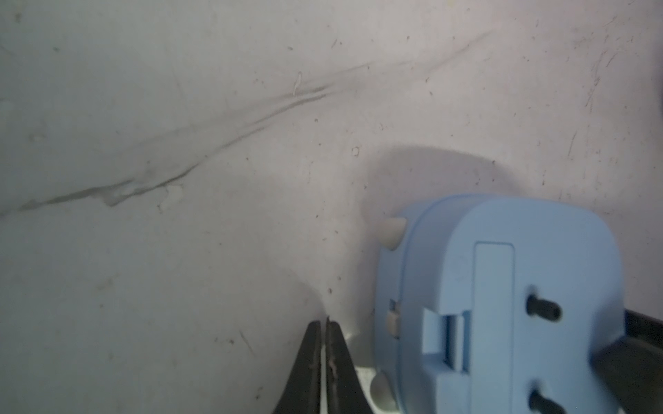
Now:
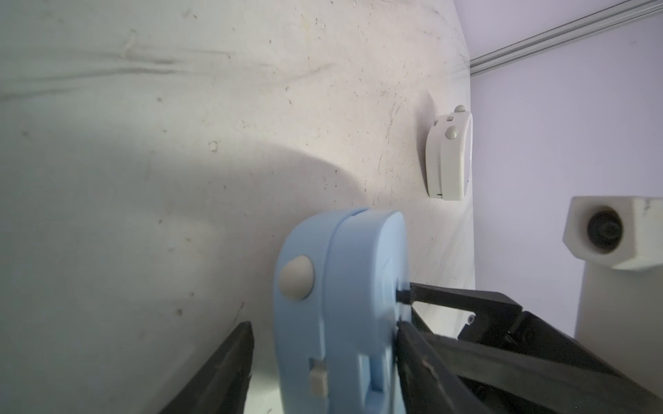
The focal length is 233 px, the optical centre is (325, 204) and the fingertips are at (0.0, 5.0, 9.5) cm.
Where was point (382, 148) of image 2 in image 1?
[577, 122]
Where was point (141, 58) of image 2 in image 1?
[304, 91]
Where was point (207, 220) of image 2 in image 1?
[351, 216]
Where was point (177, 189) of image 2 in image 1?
[328, 190]
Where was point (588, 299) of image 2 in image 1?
out of view
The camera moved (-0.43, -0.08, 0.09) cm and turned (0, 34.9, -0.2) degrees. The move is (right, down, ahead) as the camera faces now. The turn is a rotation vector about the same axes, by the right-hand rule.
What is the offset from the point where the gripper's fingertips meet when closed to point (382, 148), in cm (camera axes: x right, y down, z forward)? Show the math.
Same point in image 1: (577, 122)
Lens distortion: small
Without the rotation = (577, 122) rotated by (0, -34.9, 0.2) degrees = (376, 147)
Parallax in x = 376 − 382 = -6 px, too small to triangulate
Estimated depth ≈ 20.6 cm
Right of the camera ≈ 5.0 cm
Down from the camera ≈ -4.6 cm
Offset = (right, down, depth) − fingertips = (5.0, -4.6, 20.6) − (0.0, 5.0, 9.5) = (5.0, -9.6, 11.1) cm
If I closed now, would that point be between the fingertips? no
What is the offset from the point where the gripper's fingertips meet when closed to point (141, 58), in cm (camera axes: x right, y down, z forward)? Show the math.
Same point in image 1: (304, 91)
Lens distortion: small
Without the rotation = (304, 91) rotated by (0, -34.9, 0.2) degrees = (130, 57)
Parallax in x = 130 − 141 = -11 px
Pixels from centre = 130 − 325 = -195 px
Depth = (focal length × move right − pixels from centre × move ahead) / parallax = (233 × (-0.43) − (-195) × 0.09) / (-11) = (-100.19 − (-17.55)) / (-11) = -82.64 / (-11) = 7.5 cm
Right of the camera ≈ -5.9 cm
Down from the camera ≈ -4.4 cm
Offset = (right, down, depth) − fingertips = (-5.9, -4.4, 7.5) − (0.0, 5.0, 9.5) = (-5.9, -9.4, -2.0) cm
If I closed now, would that point be between the fingertips? no
